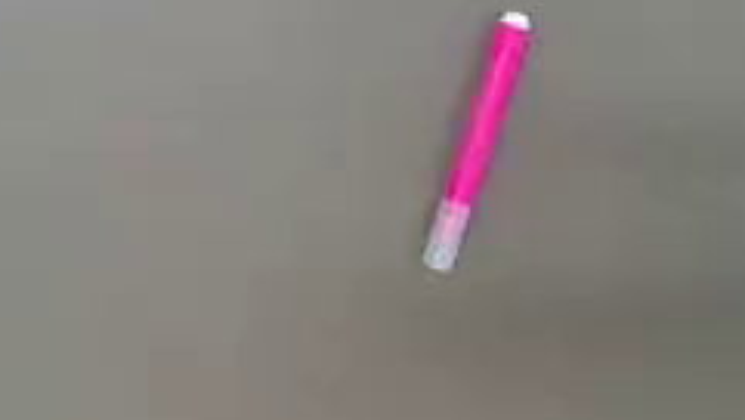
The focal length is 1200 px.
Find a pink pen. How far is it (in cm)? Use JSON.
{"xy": [514, 32], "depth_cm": 58.1}
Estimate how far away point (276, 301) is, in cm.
61.8
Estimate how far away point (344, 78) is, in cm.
59.8
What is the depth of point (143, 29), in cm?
59.7
